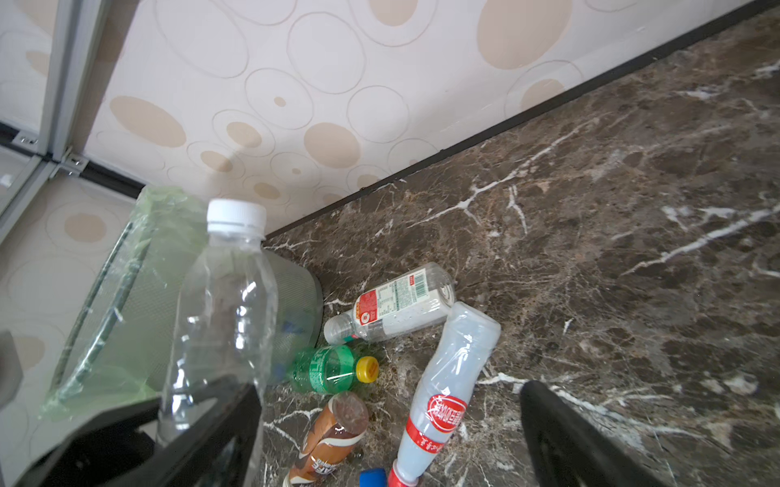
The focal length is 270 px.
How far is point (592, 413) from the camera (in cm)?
24.1
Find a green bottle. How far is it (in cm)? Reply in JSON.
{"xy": [326, 369], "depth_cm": 37.5}
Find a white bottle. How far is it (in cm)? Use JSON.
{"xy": [472, 330], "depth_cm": 27.2}
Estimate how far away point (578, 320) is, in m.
0.271
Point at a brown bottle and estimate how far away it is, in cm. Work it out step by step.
Position in the image: (339, 427)
Edges: (308, 432), (344, 458)
Apparent span = √((344 − 308)² + (458 − 432)²) = 44 px
Real span ≈ 5.4 cm
Distance from the camera = focal length × real span ÷ apparent span = 270 × 5.4 ÷ 44 = 33.1 cm
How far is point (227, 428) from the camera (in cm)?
7.8
